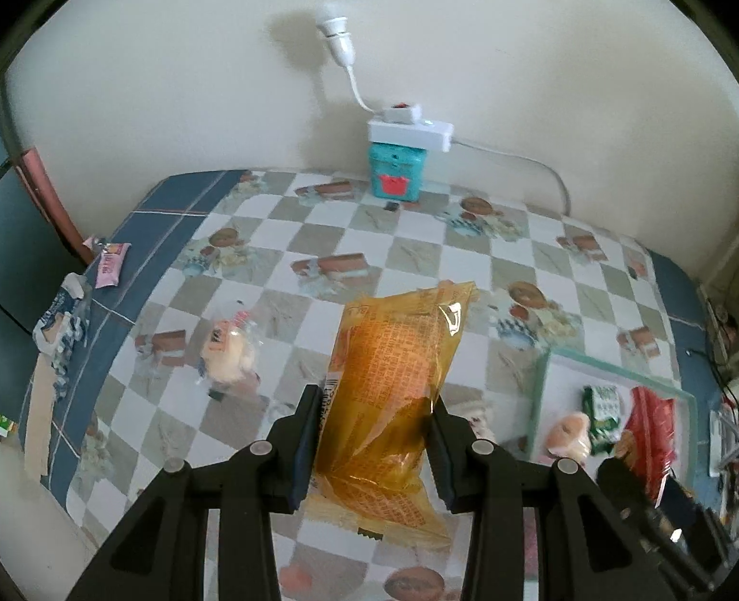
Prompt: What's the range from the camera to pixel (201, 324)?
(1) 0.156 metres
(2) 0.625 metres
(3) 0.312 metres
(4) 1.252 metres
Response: 3

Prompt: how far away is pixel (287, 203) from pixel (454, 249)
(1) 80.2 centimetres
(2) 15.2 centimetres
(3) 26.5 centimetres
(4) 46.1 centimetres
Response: 3

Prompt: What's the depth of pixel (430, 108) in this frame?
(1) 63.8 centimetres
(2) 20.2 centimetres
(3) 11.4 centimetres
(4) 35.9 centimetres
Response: 4

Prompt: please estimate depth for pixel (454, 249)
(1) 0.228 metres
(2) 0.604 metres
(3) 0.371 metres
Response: 3

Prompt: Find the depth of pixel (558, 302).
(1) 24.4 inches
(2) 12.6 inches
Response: 2

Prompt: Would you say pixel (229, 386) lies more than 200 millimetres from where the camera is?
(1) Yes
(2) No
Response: 1

